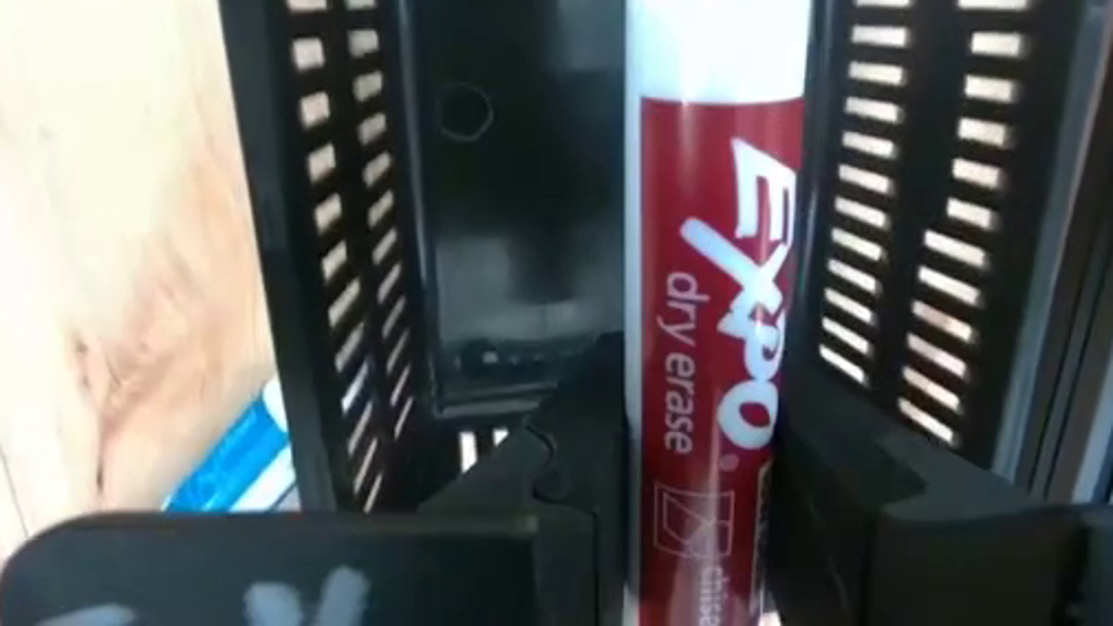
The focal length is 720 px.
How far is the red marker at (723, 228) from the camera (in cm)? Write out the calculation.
True size: about 1.6 cm
Edges: (627, 227), (792, 230)
Apparent size = sqrt((792 - 627)^2 + (230 - 227)^2) = 165 px
Depth = focal length * true size / apparent size = 720 * 1.6 / 165 = 7.0 cm
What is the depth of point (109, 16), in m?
0.119
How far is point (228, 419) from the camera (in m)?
0.145
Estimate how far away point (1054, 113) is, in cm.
10.6
